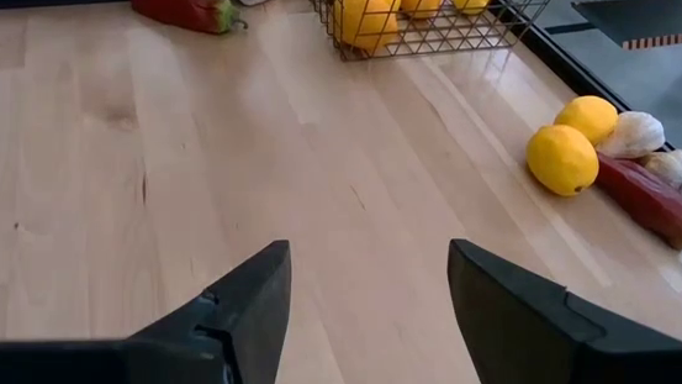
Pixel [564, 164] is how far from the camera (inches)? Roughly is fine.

about 14 in

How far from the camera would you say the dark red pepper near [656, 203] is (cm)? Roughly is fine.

about 35 cm

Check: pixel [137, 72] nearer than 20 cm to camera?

no

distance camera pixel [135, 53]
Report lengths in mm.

about 406 mm

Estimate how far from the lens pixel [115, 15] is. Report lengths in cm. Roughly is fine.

about 44 cm

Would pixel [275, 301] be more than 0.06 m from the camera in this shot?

yes

